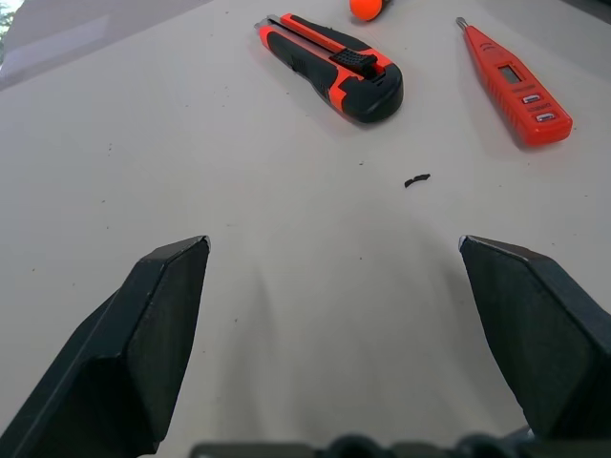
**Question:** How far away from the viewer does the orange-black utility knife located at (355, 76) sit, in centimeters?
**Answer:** I'd estimate 18.8 centimeters.

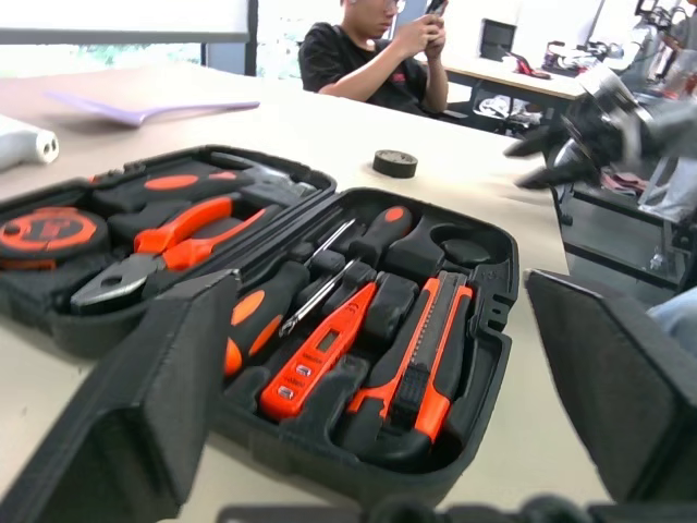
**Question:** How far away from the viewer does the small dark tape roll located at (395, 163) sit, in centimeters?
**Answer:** I'd estimate 47.0 centimeters.

